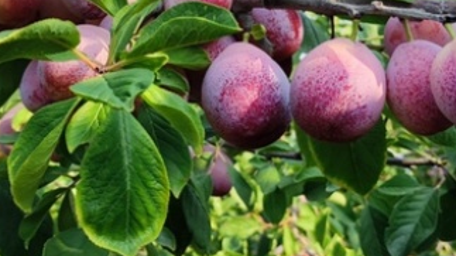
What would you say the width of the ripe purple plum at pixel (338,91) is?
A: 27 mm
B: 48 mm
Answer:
B
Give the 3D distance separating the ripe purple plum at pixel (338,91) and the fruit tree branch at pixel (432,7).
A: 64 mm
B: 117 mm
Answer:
A
